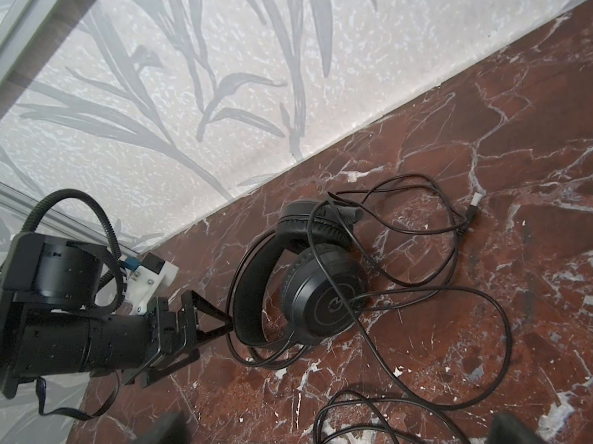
Is the headphones @ 316,313 located at the right of the gripper, in this picture? -> nope
How far to go forward till I'm level with the headphones @ 316,313? Use millimetres. -> 186 mm
